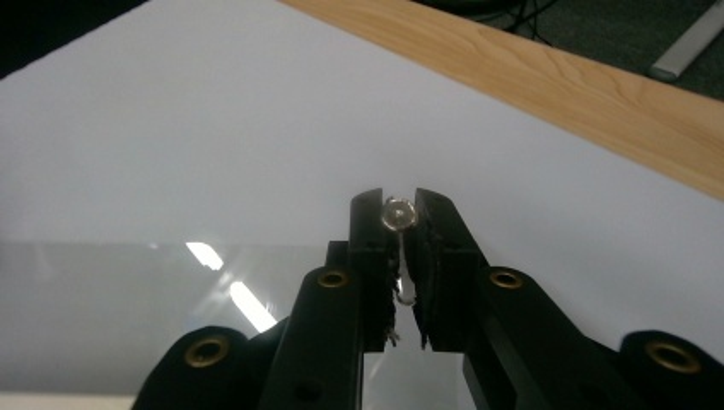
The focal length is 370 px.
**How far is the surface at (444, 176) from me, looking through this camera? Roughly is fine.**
roughly 20 centimetres

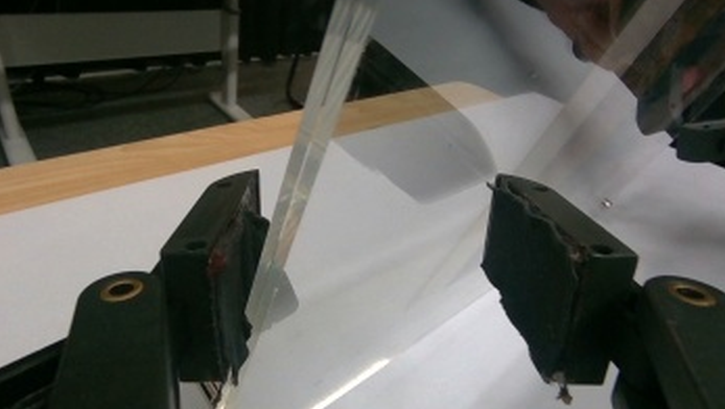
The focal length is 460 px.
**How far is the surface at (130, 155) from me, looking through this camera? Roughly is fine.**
roughly 35 centimetres

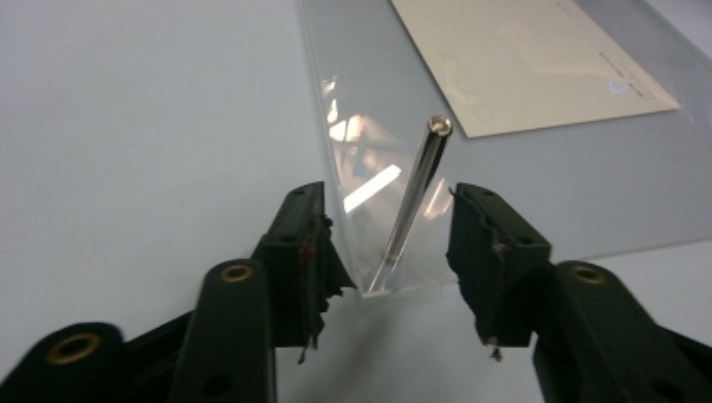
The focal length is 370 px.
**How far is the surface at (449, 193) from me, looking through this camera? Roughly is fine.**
roughly 16 centimetres

